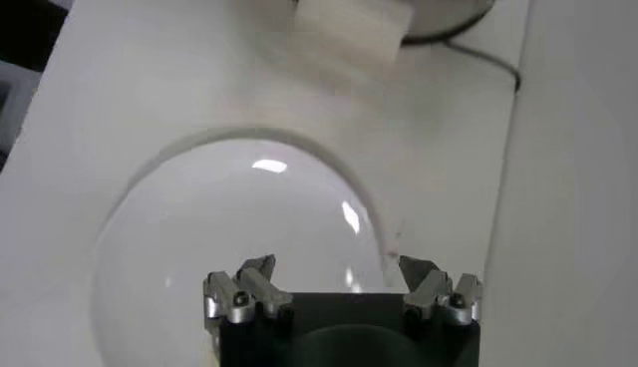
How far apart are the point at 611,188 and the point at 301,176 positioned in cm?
33.9

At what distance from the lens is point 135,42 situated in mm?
366

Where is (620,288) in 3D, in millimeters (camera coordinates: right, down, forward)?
(293, 102, 319)

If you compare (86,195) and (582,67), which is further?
(582,67)

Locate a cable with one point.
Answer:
(485, 57)

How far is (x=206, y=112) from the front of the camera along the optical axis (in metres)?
0.378

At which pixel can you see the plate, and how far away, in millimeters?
[229,229], 370 millimeters

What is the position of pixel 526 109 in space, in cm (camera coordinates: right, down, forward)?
(30.8, -11.4, 48.8)

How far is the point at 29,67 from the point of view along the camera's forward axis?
723 mm

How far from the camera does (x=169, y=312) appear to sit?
348 millimetres

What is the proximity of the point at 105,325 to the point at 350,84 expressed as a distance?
389mm

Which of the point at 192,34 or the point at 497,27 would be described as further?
the point at 497,27

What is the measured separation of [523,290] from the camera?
0.422 meters

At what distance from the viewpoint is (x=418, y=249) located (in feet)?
1.417

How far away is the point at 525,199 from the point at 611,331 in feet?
0.596

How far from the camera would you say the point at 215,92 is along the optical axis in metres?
0.383

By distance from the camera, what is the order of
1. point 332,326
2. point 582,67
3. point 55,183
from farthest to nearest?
point 582,67 > point 55,183 > point 332,326

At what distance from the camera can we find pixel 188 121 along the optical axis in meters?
0.373

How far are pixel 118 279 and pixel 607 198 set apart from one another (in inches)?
20.70
